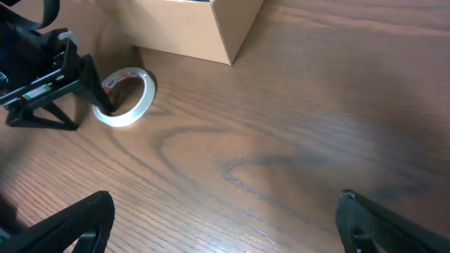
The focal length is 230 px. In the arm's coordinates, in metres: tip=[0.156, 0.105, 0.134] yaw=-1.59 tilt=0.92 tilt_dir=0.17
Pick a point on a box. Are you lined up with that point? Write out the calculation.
Box: pixel (197, 29)
Going straight down, the gripper lands at: (259, 227)
Error right in the picture ≈ -0.054 m
Error up in the picture ≈ 0.216 m
Picture right, in the arm's axes = (cos(yaw), sin(yaw)) = (cos(-1.59), sin(-1.59)) = (-0.019, -1.000)
Picture up, in the arm's axes = (-sin(yaw), cos(yaw)) = (1.000, -0.019)
Move = error right · picture right + error up · picture up = -0.054 · (-0.019, -1.000) + 0.216 · (1.000, -0.019) = (0.217, 0.050) m
New position = tip + move = (0.156, 0.105) + (0.217, 0.050) = (0.373, 0.155) m
Length of the move = √(0.217² + 0.050²) = 0.223 m
Lined up (within 0.02 m)? 0.223 ≥ 0.02, so no
